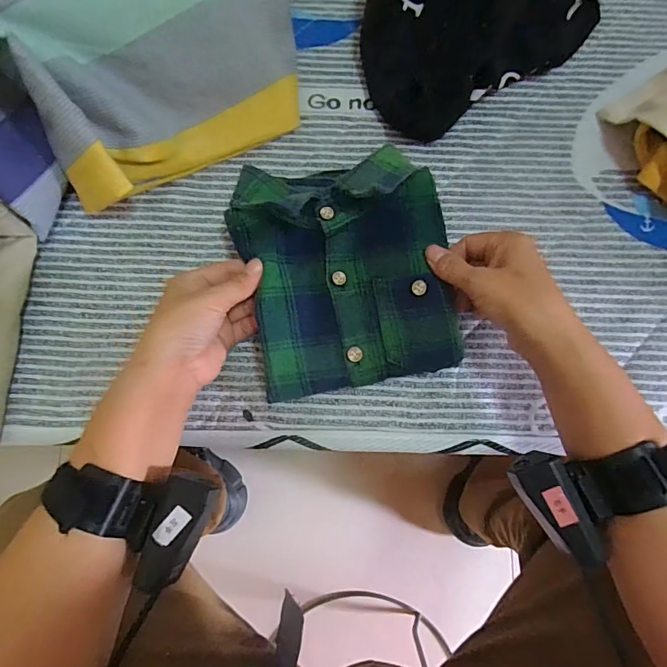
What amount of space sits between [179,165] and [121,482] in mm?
273

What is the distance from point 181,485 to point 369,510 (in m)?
0.54

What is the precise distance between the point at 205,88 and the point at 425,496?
2.171 ft

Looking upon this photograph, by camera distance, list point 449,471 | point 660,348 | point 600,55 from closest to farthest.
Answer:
point 660,348 → point 600,55 → point 449,471

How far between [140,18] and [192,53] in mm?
43

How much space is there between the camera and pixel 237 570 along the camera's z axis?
705 mm

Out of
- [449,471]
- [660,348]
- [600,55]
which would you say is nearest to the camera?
[660,348]

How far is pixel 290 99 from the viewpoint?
1.311 feet

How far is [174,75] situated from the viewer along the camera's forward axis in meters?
0.37

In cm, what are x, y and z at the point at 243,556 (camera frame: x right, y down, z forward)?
(-14.7, 36.3, 71.5)

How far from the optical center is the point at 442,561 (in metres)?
0.72

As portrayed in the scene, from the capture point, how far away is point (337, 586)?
72.1 centimetres

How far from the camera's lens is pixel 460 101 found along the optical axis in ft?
1.29

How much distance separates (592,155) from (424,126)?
0.16 meters

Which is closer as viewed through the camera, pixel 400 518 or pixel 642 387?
pixel 642 387

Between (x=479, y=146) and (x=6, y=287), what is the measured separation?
0.42m

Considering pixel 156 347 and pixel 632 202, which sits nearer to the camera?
pixel 156 347

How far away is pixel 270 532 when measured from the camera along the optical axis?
0.73 meters

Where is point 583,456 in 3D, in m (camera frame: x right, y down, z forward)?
(0.161, 0.079, 0.282)

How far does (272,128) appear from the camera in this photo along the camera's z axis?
400mm

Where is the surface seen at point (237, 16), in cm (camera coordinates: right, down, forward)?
(-7.9, -26.1, 36.0)

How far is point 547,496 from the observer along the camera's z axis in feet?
0.92

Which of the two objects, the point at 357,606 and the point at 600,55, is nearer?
the point at 600,55
